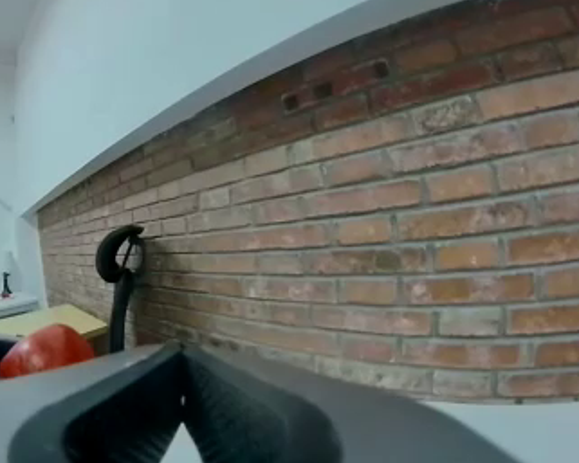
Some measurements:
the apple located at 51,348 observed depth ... 13.7 centimetres
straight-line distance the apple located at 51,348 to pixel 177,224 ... 64.0 centimetres
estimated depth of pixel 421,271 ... 49.1 centimetres
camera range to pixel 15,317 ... 91.0 centimetres
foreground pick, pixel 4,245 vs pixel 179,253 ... pixel 179,253
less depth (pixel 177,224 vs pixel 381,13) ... pixel 381,13
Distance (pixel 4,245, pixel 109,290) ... 137.5 centimetres
